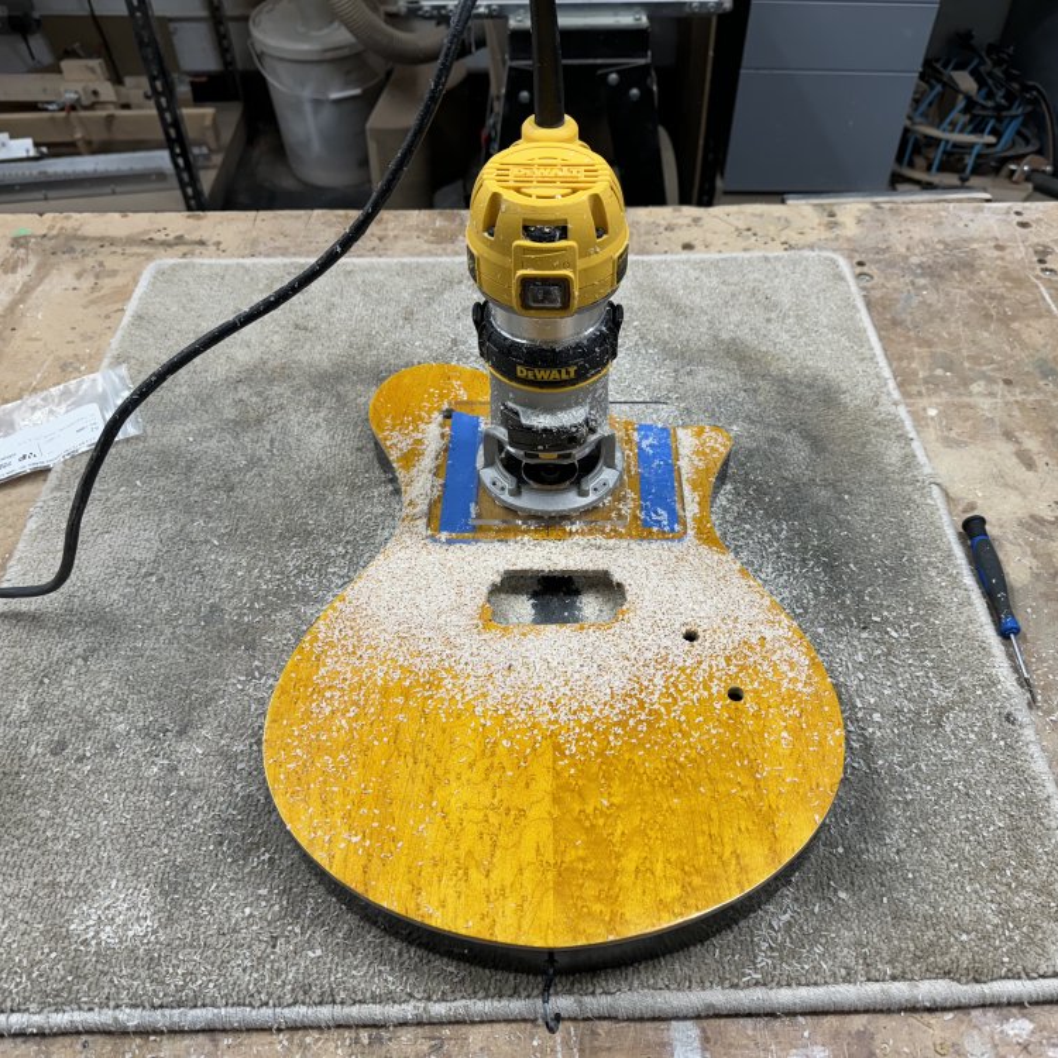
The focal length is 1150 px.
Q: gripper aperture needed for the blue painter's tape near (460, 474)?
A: ~0.8 inches
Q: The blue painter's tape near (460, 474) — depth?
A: ~29.0 inches
